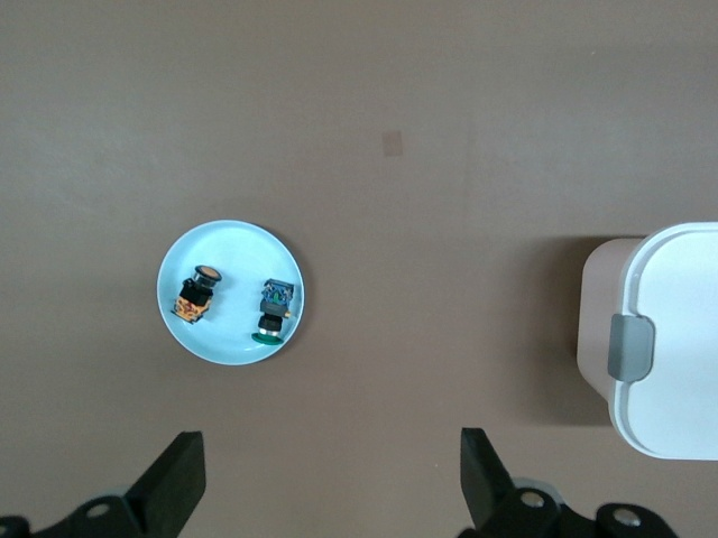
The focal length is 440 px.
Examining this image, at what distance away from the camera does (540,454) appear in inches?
23.21

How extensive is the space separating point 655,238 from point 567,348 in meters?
0.211

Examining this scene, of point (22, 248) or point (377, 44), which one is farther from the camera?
point (22, 248)

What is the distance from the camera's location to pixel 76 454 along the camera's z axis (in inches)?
23.34

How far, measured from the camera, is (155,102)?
0.529 meters

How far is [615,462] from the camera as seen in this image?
59.1 centimetres

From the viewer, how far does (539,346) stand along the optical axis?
0.569m

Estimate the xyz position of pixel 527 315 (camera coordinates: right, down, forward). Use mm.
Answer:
(215, 54, 564)

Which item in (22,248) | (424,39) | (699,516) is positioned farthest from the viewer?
(699,516)

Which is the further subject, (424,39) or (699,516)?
(699,516)

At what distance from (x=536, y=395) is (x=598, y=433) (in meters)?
0.103

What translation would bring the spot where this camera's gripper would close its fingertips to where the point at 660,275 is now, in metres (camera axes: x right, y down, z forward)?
(0.288, -0.061, 0.237)

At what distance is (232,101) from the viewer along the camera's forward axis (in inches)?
20.81

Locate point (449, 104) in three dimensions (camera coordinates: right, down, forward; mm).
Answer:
(106, -206, 528)

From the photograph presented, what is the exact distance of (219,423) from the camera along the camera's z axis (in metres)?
0.586

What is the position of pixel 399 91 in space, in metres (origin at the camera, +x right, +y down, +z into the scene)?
(0.045, -0.222, 0.526)

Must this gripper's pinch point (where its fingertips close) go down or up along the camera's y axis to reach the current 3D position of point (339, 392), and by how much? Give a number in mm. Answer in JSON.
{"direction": "down", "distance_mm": 96}

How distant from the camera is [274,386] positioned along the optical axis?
57.8 cm

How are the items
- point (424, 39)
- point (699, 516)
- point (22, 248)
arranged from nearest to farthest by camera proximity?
point (424, 39) < point (22, 248) < point (699, 516)

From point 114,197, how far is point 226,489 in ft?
1.370

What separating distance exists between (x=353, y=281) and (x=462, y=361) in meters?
0.178

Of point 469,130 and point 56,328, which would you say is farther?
point 56,328

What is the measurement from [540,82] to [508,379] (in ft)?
1.237

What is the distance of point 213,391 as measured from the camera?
580mm

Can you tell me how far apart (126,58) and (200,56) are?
9.0 centimetres

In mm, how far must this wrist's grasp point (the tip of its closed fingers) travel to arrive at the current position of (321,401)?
433

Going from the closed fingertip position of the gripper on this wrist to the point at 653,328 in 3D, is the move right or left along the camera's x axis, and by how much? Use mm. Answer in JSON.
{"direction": "right", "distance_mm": 286}
